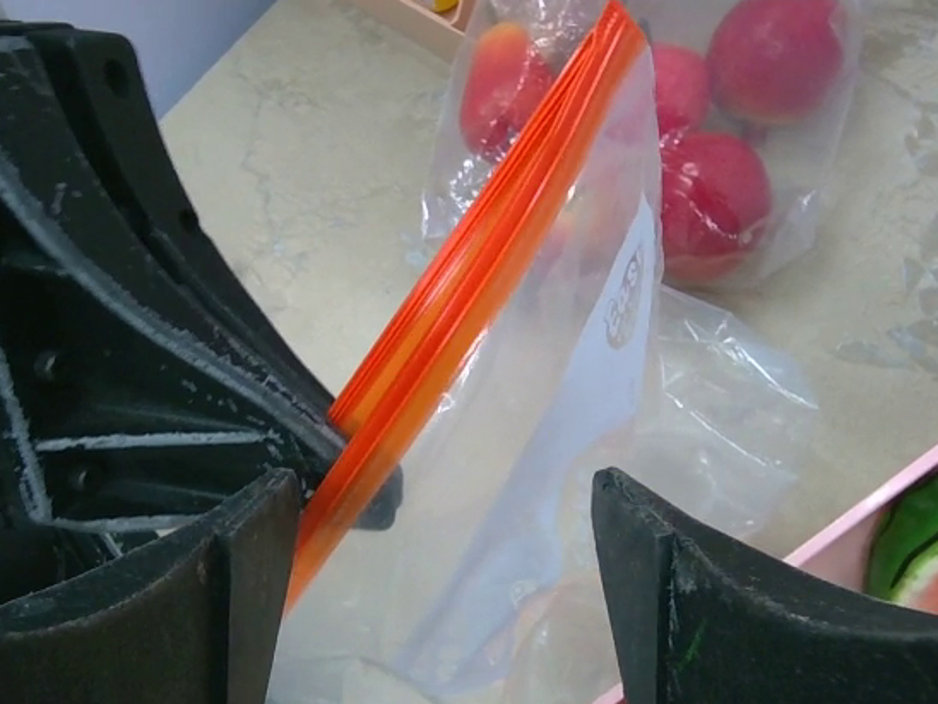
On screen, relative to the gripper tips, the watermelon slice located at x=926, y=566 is lower.
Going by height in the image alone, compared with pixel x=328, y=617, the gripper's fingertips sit higher.
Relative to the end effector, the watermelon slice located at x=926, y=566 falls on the right.
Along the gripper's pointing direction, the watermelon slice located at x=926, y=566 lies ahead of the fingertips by 1.7 in.
